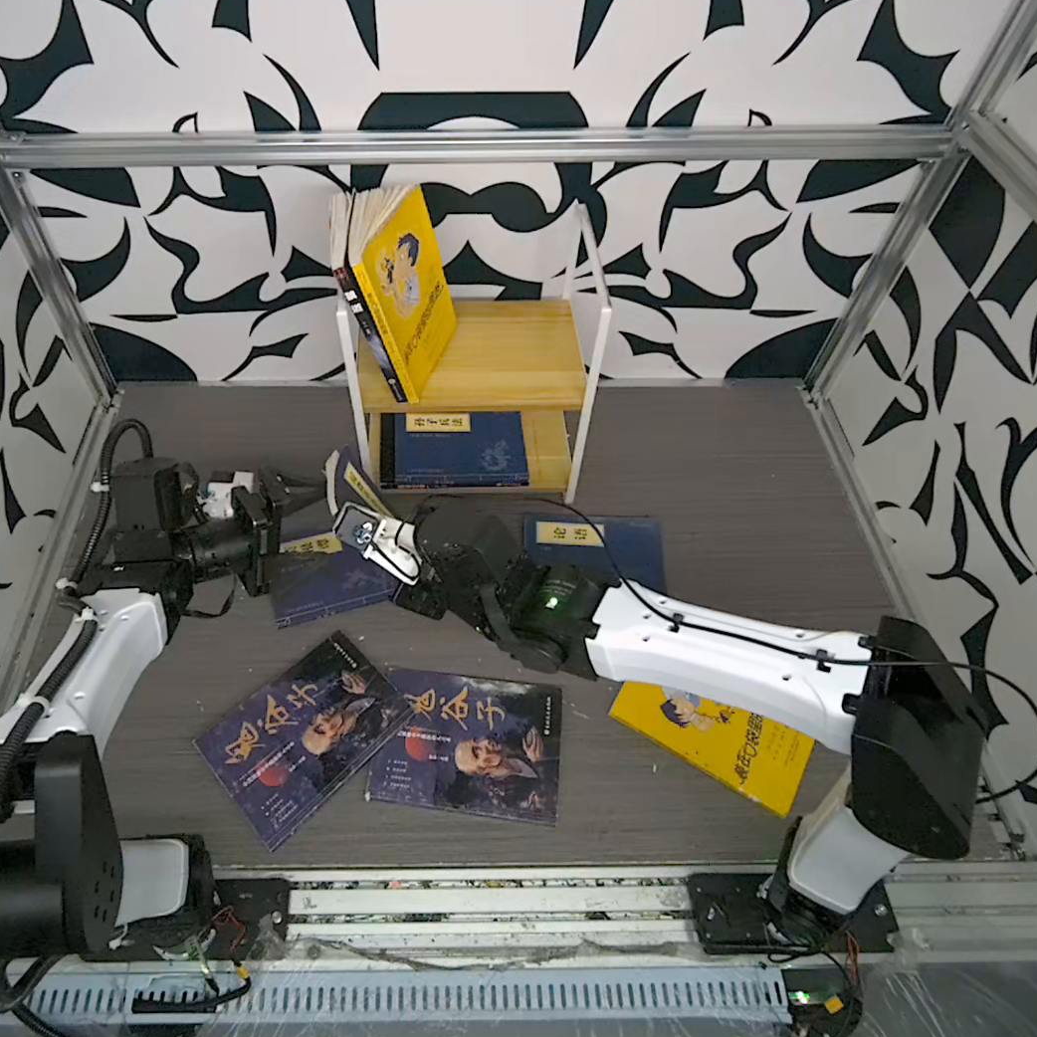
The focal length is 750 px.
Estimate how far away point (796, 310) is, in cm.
118.2
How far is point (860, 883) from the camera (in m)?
0.59
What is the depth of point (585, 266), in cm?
112.7
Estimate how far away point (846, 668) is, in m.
0.47
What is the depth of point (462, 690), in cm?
89.3
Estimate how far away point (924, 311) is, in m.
1.04
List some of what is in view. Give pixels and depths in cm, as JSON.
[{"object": "wooden white frame bookshelf", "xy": [508, 401], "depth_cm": 94.2}, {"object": "black book leaning on shelf", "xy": [347, 276], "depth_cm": 78.4}]
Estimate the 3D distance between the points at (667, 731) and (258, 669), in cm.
49.2
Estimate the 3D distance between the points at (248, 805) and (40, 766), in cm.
43.4
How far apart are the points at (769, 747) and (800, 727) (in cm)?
42.5
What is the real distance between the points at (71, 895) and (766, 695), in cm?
43.4
